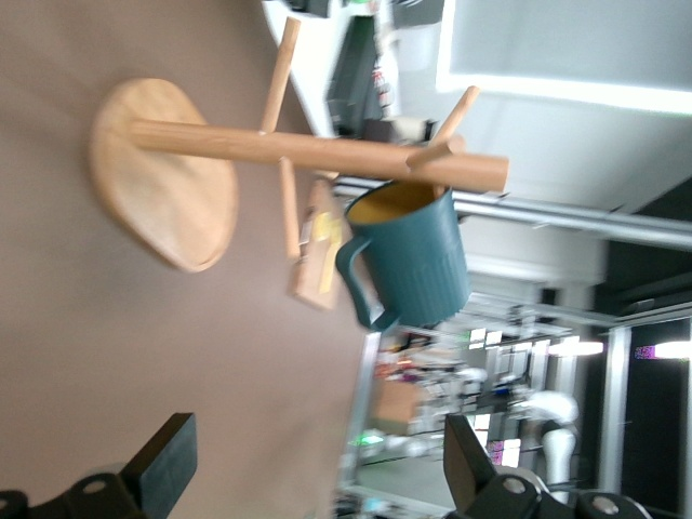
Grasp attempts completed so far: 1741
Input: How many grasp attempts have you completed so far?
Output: 1741 grasp attempts
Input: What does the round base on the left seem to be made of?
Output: wood
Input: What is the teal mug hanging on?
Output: a mug tree
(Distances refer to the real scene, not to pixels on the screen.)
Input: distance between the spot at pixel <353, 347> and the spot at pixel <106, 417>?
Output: ~1384 millimetres
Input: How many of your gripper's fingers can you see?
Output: two
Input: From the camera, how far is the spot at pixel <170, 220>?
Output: ~388 millimetres
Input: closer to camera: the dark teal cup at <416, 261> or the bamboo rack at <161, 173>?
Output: the dark teal cup
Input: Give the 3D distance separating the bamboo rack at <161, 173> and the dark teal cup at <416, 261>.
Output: ~236 millimetres
